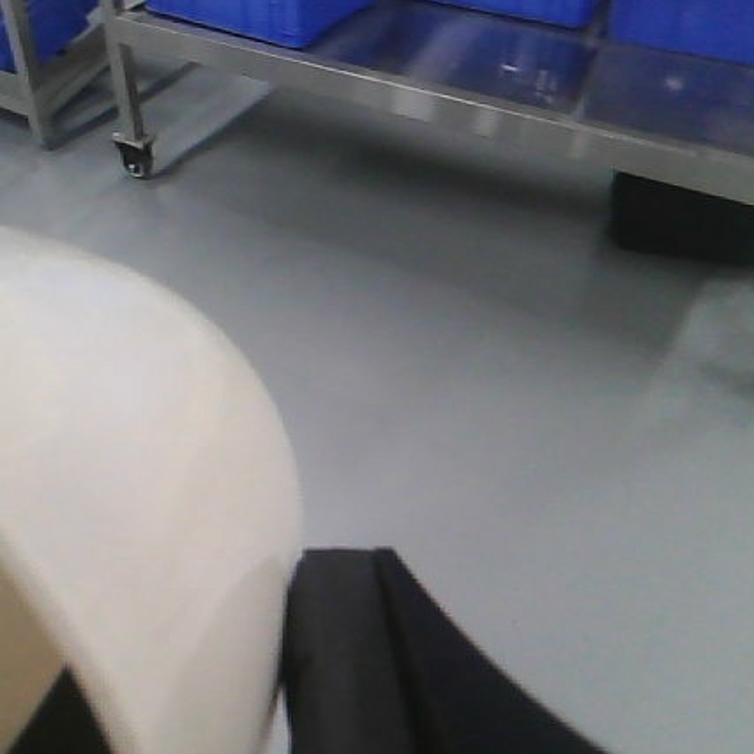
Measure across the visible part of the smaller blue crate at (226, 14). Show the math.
True span ≈ 37.5 cm
Opposite edges: (159, 14), (352, 14)
Apparent span = 352 - 159 = 193 px
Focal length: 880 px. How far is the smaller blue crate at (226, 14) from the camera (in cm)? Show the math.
Distance from the camera = focal length * true span / apparent span = 880 * 37.5 / 193 = 171.0 cm
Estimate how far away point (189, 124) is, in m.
2.122
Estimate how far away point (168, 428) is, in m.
0.105
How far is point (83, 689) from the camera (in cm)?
9.4
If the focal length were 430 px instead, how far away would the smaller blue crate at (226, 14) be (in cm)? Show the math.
Distance from the camera = focal length * true span / apparent span = 430 * 37.5 / 193 = 83.5 cm
